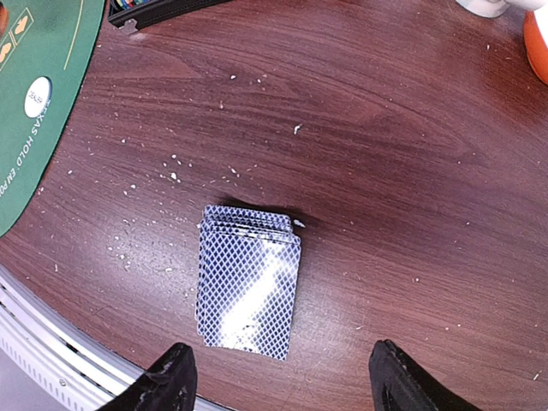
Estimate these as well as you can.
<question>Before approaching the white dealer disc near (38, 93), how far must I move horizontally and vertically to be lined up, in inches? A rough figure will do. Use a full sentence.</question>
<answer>Aiming the tool tip at the white dealer disc near (38, 93) without moving forward requires 11 inches left and 4 inches up.</answer>
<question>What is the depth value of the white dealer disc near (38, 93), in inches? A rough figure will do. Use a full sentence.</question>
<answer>Relative to the camera, the white dealer disc near (38, 93) sits at a depth of 9 inches.</answer>
